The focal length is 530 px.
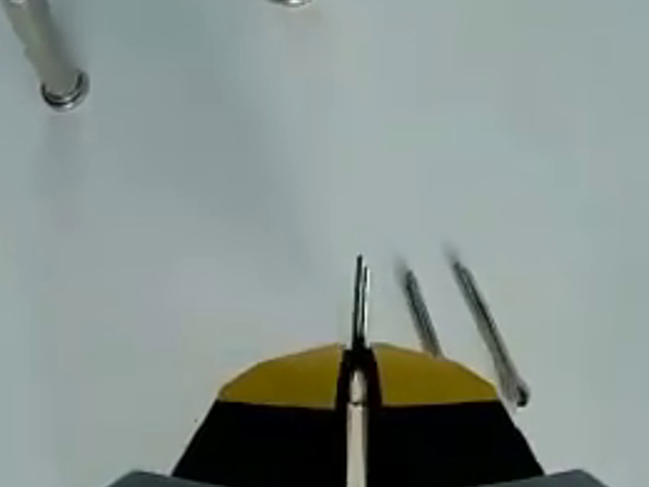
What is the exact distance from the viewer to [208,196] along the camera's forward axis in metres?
0.171

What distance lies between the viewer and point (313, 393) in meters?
0.096

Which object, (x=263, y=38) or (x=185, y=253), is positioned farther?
(x=263, y=38)

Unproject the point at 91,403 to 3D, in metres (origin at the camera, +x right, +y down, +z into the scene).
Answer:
(-0.070, 0.053, 0.147)

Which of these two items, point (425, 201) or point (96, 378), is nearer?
point (96, 378)

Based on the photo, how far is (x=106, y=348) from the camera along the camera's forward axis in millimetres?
153

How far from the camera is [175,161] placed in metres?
0.173

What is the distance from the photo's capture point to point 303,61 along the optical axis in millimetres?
190

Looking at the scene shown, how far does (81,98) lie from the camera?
0.173m

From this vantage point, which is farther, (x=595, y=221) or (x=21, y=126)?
(x=595, y=221)

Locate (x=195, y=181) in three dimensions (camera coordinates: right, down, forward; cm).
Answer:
(-4.3, -2.0, 17.2)

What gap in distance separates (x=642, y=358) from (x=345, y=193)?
5.19 inches

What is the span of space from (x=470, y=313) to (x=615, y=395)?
0.068 m

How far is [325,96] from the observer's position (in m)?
0.187

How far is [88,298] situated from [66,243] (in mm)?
20

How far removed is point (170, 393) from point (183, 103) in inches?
3.92

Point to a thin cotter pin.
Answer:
(360, 295)

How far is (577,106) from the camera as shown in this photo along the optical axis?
202 mm
